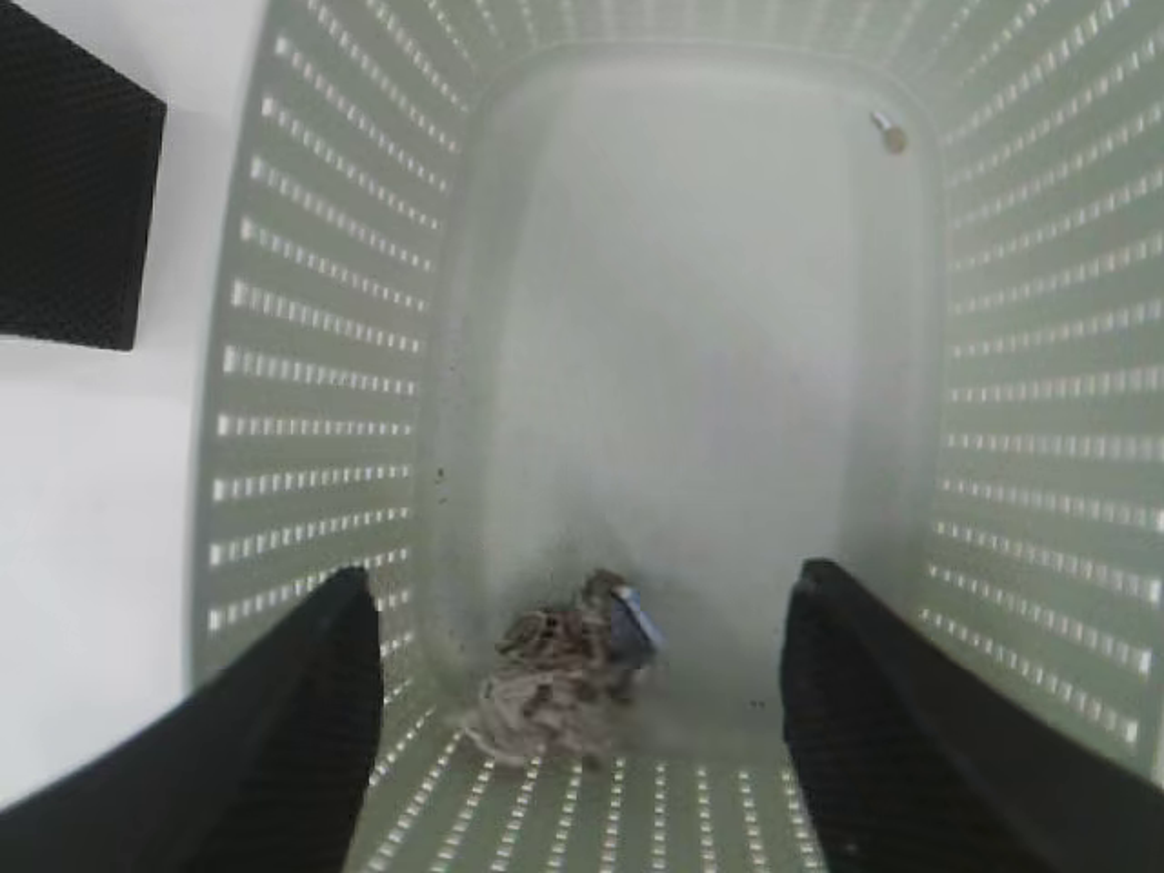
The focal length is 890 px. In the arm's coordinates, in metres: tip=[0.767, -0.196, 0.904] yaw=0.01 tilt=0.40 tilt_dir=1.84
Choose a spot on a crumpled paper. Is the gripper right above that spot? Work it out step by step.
Crumpled paper: at (559, 684)
Going straight down, the gripper lands at: (614, 484)
Error right in the picture ≈ -0.013 m
Error up in the picture ≈ -0.048 m
Picture right, in the arm's axes = (cos(yaw), sin(yaw)) = (cos(0.01), sin(0.01)) = (1.000, 0.010)
Picture up, in the arm's axes = (-sin(yaw), cos(yaw)) = (-0.010, 1.000)
Move = error right * picture right + error up * picture up = -0.013 * (1.000, 0.010) + (-0.048) * (-0.010, 1.000) = (-0.013, -0.048) m
New position = tip + move = (0.767, -0.196) + (-0.013, -0.048) = (0.754, -0.244) m
Distance to move = sqrt((-0.013)^2 + (-0.048)^2) = 0.050 m
Lined up (within 0.02 m)? 0.050 >= 0.02, so no
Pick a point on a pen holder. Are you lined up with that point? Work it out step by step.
Pen holder: at (64, 200)
Going straight down, the gripper lands at: (614, 484)
Error right in the picture ≈ -0.129 m
Error up in the picture ≈ 0.070 m
Picture right, in the arm's axes = (cos(yaw), sin(yaw)) = (cos(0.01), sin(0.01)) = (1.000, 0.010)
Picture up, in the arm's axes = (-sin(yaw), cos(yaw)) = (-0.010, 1.000)
Move = error right * picture right + error up * picture up = -0.129 * (1.000, 0.010) + 0.070 * (-0.010, 1.000) = (-0.130, 0.069) m
New position = tip + move = (0.767, -0.196) + (-0.130, 0.069) = (0.637, -0.127) m
Distance to move = sqrt((-0.130)^2 + 0.069^2) = 0.147 m
Lined up (within 0.02 m)? 0.147 >= 0.02, so no
